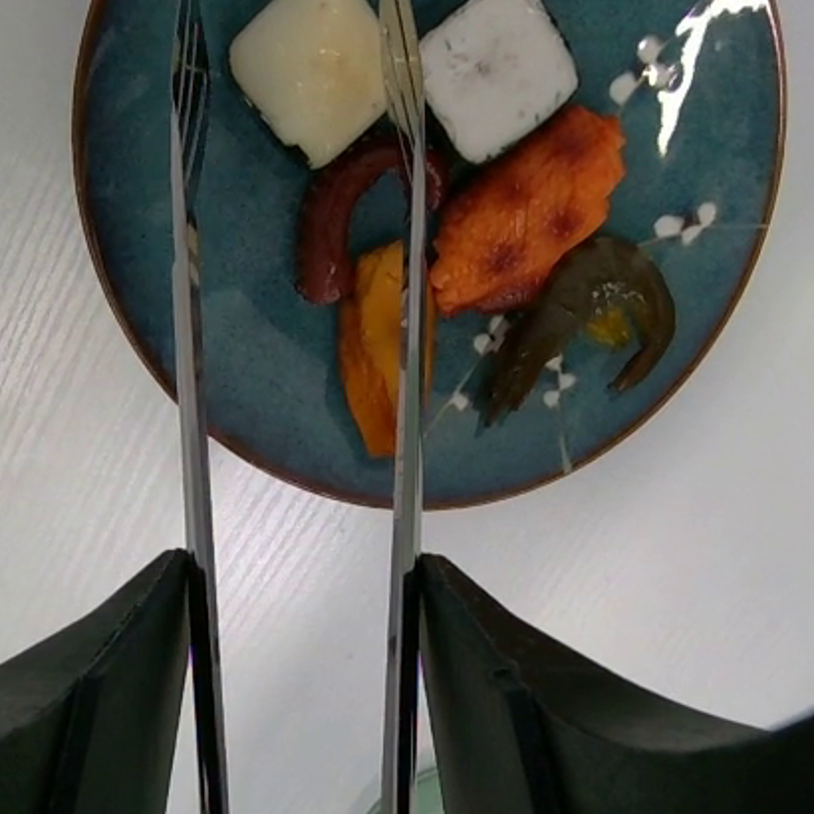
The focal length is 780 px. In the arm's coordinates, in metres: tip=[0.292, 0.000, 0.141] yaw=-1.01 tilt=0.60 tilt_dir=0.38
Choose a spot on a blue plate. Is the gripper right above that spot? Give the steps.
Blue plate: pixel (701, 132)
Spot straight below the gripper: (271, 447)
Error right in the image ~ 0.135 m
Error up in the image ~ 0.099 m
Image right, in the arm's axes = (cos(yaw), sin(yaw)) = (cos(-1.01), sin(-1.01)) = (0.532, -0.847)
Image up, in the arm's axes = (-sin(yaw), cos(yaw)) = (0.847, 0.532)
Move = error right * image right + error up * image up = 0.135 * (0.532, -0.847) + 0.099 * (0.847, 0.532) = (0.156, -0.062) m
Target = tip + move = (0.292, 0.000) + (0.156, -0.062) = (0.448, -0.062) m
Distance to move = sqrt(0.156**2 + (-0.062)**2) = 0.168 m
Lined up (within 0.02 m)? 0.168 >= 0.02, so no
